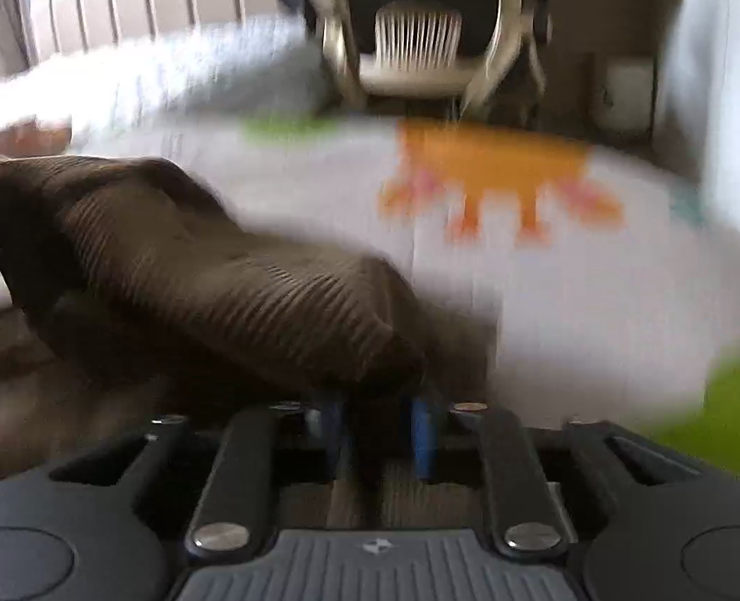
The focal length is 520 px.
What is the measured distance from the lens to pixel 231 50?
1.096 meters

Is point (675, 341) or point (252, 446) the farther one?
point (675, 341)

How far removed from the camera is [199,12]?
1551 mm

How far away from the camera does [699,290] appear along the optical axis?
0.922 feet

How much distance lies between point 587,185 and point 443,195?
117 millimetres

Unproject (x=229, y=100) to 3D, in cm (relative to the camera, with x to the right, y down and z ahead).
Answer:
(-23.9, -33.6, 83.4)

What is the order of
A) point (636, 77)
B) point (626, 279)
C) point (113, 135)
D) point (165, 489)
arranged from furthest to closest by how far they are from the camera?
point (636, 77), point (113, 135), point (626, 279), point (165, 489)

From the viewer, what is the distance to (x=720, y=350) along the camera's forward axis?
238 millimetres

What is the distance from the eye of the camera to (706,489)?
62mm

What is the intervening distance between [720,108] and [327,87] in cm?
93.6

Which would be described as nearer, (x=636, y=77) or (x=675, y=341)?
(x=675, y=341)

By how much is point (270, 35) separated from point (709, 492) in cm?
136.5

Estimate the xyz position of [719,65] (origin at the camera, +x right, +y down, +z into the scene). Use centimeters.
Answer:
(82.7, -53.9, 96.0)

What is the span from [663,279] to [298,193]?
285mm

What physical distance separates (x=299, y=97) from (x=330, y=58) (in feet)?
0.508

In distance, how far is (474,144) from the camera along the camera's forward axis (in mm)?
452

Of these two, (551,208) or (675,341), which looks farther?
(551,208)

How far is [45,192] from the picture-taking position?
0.154 meters

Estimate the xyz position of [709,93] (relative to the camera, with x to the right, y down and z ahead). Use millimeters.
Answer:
(846, -499, 1047)

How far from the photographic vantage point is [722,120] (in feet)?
3.214

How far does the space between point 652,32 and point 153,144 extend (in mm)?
1817

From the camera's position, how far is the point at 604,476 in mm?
70

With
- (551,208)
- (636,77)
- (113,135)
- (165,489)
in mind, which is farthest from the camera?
(636,77)
